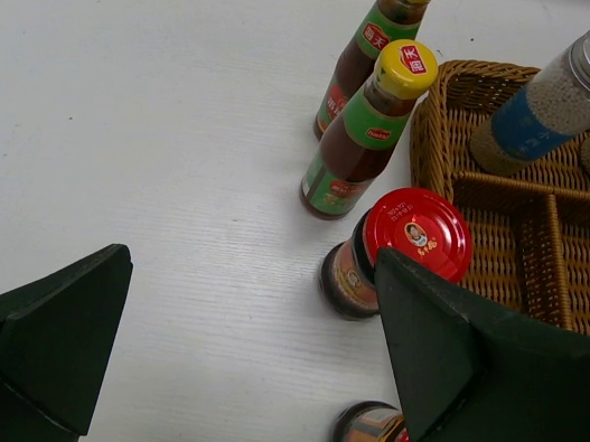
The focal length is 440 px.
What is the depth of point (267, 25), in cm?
47.7
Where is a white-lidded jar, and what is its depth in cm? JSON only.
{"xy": [583, 85], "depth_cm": 30.6}
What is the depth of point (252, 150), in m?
0.419
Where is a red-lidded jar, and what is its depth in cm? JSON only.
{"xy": [412, 219], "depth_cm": 26.3}
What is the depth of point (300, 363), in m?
0.352
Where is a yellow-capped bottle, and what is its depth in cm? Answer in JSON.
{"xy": [357, 146], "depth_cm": 29.2}
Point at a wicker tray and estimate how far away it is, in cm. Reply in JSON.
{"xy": [551, 229], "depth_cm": 36.2}
